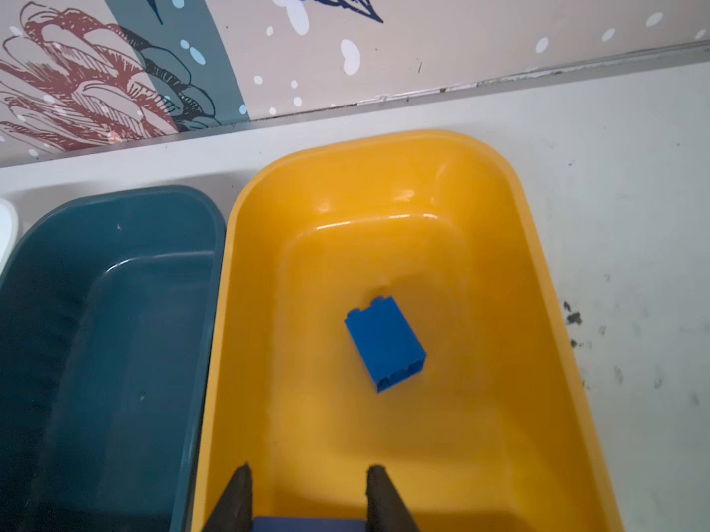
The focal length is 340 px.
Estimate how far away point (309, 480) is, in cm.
19.6
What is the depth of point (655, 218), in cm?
21.6
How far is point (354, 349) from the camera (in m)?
0.220
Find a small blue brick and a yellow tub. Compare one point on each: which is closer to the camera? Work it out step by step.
Small blue brick: pixel (392, 353), depth: about 18.2 cm
Yellow tub: pixel (399, 216), depth: about 24.5 cm
Compare the depths: 18.2 < 24.5
Answer: small blue brick
